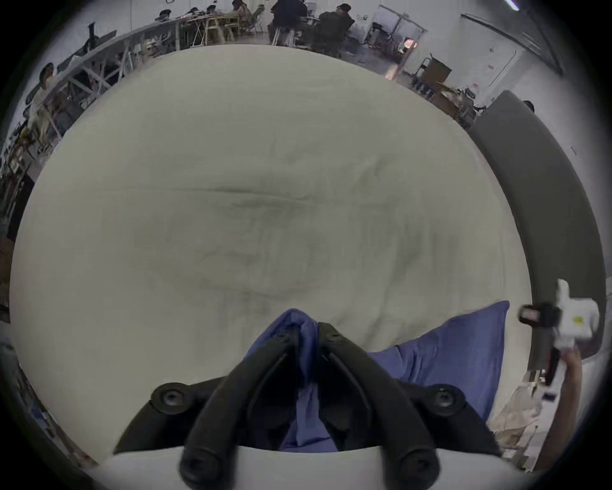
Depth reading at the point at (325, 200)? Use centimeters. Number only.
21.9
The point at (325, 200) is how far from the point at (312, 99)? Use centimeters. Number only.
27.9
Measure the straight-line distance from the point at (401, 278) to the point at (378, 149). Use centimeters. Number only.
23.5
By how much does the camera's distance to the point at (378, 149) exceed its distance to the point at (401, 278)? Use centimeters. Number only.
8.3
the point at (281, 283) further than 36 cm from cam
Write 1 for yes and 0 for no.
0
camera to the point at (277, 193) distance pls
Use centimeters. Number only.
20.6
Estimate depth: the point at (312, 99). Use centimeters. Number only.
31.2
From this vantage point, how far off is the point at (166, 236)? Use centimeters. Number only.
15.9
